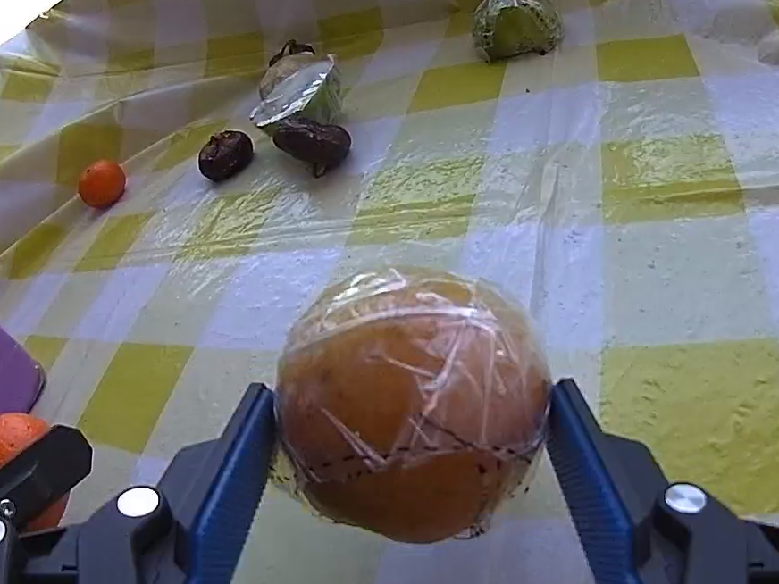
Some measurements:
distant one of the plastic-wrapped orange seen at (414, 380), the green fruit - the green fruit
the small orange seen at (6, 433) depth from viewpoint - 136 millimetres
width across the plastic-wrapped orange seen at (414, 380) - 54 millimetres
